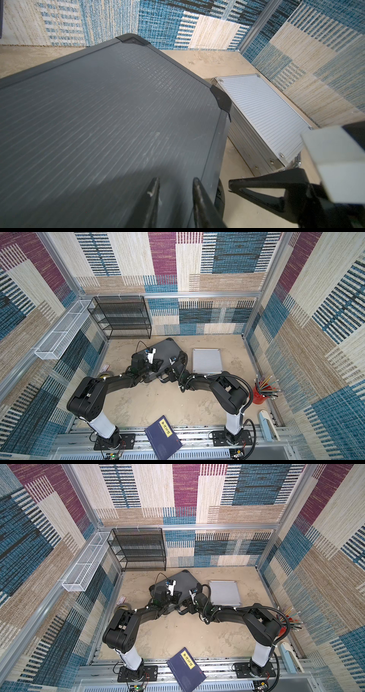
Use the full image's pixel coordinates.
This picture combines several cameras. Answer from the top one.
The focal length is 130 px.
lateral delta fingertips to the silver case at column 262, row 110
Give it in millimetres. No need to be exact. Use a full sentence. The arm's lateral step to align the jaws with the silver case at column 262, row 110 is 186 millimeters to the right.
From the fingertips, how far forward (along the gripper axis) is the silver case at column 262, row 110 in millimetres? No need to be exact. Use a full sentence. The gripper's remaining advance to be level with the silver case at column 262, row 110 is 183 millimeters.
